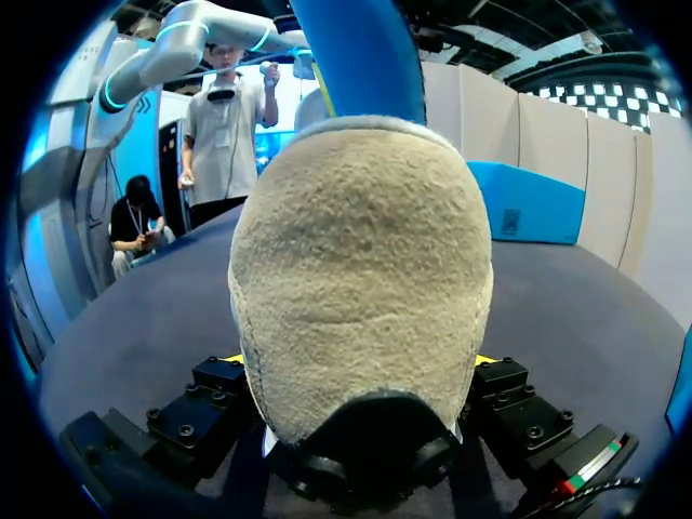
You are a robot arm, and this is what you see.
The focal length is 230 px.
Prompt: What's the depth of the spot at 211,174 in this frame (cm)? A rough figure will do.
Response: roughly 83cm

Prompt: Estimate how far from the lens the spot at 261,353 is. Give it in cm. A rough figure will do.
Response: roughly 5cm

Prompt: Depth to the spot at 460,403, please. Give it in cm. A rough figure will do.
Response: roughly 6cm

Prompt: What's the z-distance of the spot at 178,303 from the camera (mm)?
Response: roughly 180mm

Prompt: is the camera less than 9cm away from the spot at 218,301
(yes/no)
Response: no

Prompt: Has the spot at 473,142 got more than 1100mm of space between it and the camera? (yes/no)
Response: yes

